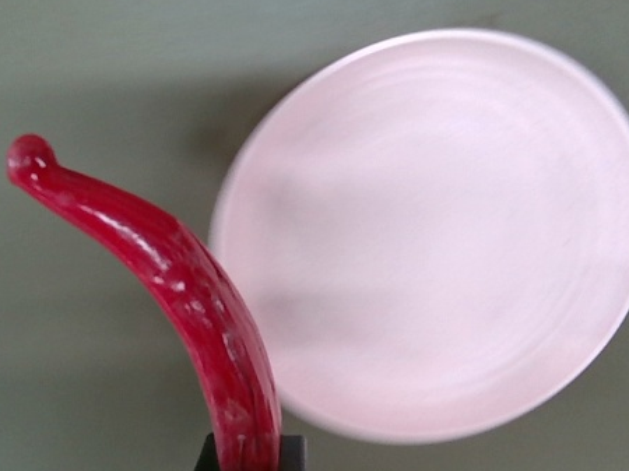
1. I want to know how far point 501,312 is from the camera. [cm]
About 28.1cm from the camera.
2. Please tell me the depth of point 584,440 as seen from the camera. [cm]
Looks like 32.2cm.
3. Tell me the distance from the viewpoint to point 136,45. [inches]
Close to 9.2in.
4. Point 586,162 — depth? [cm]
Depth: 24.8cm.
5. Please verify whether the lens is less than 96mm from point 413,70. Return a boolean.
False
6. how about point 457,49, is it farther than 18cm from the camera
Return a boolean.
True
